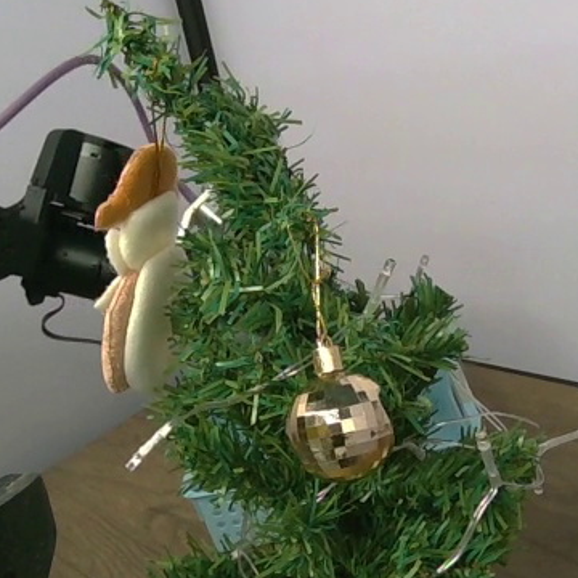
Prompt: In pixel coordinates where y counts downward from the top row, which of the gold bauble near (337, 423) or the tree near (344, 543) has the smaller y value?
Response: the gold bauble

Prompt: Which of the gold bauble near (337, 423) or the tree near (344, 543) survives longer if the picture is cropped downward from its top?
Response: the tree

